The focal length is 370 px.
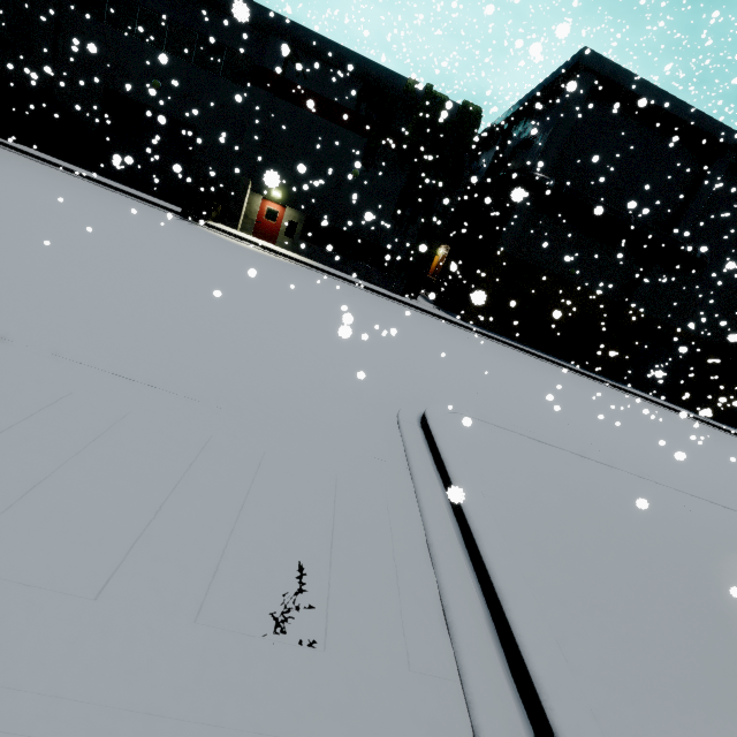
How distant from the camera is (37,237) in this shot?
770cm

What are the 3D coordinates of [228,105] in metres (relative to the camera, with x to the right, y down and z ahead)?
(-7.68, -14.45, 20.23)

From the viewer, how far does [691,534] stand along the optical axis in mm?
5719

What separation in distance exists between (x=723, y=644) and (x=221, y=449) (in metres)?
5.21

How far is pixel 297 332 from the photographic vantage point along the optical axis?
28.2 ft

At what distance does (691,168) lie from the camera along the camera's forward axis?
22547mm

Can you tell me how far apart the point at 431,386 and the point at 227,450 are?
5.77 metres

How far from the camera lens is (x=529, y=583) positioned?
10.7 ft

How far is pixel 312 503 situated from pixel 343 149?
22.5 meters

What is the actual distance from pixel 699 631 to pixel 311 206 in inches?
912

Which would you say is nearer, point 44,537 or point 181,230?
point 44,537

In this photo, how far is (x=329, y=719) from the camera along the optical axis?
2035mm

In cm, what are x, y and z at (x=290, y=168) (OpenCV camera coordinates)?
(-451, -1159, 2138)

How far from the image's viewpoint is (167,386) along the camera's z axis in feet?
14.6

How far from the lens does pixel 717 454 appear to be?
15773 millimetres

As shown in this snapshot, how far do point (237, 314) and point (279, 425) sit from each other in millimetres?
4346

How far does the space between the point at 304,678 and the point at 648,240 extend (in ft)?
93.2

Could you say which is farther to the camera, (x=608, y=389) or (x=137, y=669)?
(x=608, y=389)

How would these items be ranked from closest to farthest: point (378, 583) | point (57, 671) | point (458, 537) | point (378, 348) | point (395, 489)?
1. point (57, 671)
2. point (378, 583)
3. point (458, 537)
4. point (395, 489)
5. point (378, 348)

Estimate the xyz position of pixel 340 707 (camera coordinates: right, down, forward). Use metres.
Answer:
(-0.16, 1.94, 2.10)

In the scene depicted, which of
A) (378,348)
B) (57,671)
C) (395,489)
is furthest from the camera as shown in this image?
(378,348)

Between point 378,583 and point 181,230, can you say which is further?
point 181,230

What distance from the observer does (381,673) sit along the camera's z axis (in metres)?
2.36
